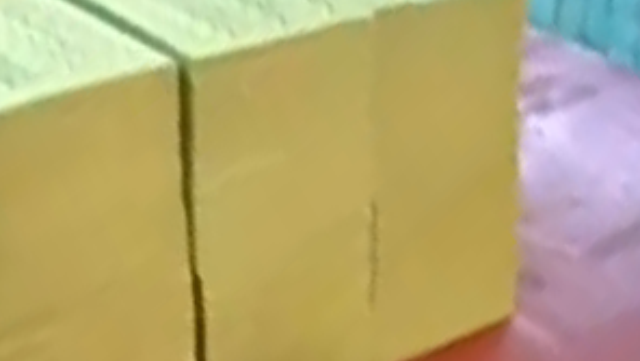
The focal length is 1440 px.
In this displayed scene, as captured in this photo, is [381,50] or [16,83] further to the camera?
[381,50]

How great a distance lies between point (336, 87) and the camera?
0.74 m

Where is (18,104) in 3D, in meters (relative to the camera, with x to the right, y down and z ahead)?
(-0.131, -0.033, 0.643)

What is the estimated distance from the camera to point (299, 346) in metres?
0.78

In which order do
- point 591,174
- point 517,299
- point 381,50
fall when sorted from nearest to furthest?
point 381,50, point 517,299, point 591,174

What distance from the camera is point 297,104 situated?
721mm

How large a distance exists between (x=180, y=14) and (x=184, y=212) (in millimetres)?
103

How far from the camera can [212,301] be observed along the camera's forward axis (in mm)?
740

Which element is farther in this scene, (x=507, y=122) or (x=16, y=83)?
(x=507, y=122)

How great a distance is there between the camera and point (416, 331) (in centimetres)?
83.7

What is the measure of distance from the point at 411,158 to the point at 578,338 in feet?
0.54

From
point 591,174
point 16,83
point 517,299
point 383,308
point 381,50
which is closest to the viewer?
point 16,83

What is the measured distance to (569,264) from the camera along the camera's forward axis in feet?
3.13

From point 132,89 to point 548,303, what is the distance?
0.38 m

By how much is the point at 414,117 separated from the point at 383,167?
3.2 centimetres

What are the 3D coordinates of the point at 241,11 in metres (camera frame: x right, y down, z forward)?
(-0.040, -0.087, 0.742)

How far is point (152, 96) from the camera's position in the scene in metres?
0.68

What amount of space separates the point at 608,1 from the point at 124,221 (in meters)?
2.03

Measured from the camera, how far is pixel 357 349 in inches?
31.85

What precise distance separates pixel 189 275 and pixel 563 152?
46.2cm

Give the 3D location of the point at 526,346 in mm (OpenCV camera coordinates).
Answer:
(125, 101, 870)

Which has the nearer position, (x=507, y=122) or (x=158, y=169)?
(x=158, y=169)

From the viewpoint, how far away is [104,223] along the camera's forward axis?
2.268 ft
